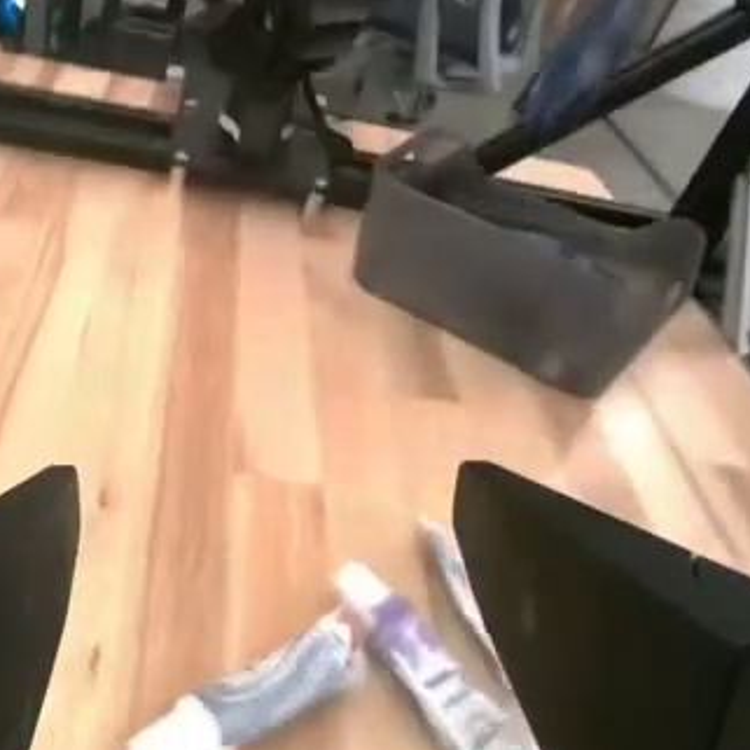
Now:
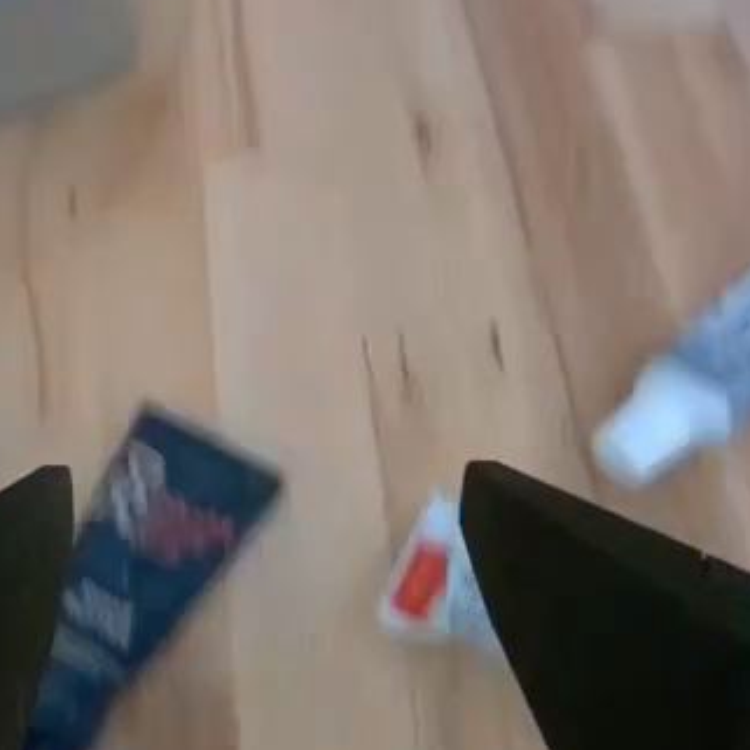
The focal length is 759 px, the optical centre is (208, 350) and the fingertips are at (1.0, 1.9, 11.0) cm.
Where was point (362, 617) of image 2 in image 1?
out of view
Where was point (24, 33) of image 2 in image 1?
out of view
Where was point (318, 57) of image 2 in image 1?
[54, 431]
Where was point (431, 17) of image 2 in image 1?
[140, 429]
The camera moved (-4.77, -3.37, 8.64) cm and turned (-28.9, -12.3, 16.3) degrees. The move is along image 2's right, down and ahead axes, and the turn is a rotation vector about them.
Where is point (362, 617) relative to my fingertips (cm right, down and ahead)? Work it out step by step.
Match in image 1: out of view, so can't triangulate
Depth by eye ≈ 19.3 cm
Right of the camera = (x - centre x) · depth / focal length = (362 - 208) · 19.3 / 759 = 3.9 cm
Down from the camera = (y - centre y) · depth / focal length = (617 - 350) · 19.3 / 759 = 6.8 cm
From the fingertips = (right, down, depth) - fingertips = (3.9, 6.8, 19.3) - (1.0, 1.9, 11.0) = (2.9, 4.9, 8.3) cm
Is that point where the fingertips would close? no
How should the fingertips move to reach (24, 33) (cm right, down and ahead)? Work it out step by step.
Match in image 1: out of view, so can't triangulate
Depth by eye ≈ 24.0 cm
Right of the camera = (x - centre x) · depth / focal length = (24 - 208) · 24.0 / 759 = -5.8 cm
Down from the camera = (y - centre y) · depth / focal length = (33 - 350) · 24.0 / 759 = -10.0 cm
From the fingertips = (right, down, depth) - fingertips = (-5.8, -10.0, 24.0) - (1.0, 1.9, 11.0) = (-6.8, -11.9, 13.0) cm
Is that point where the fingertips would close? no
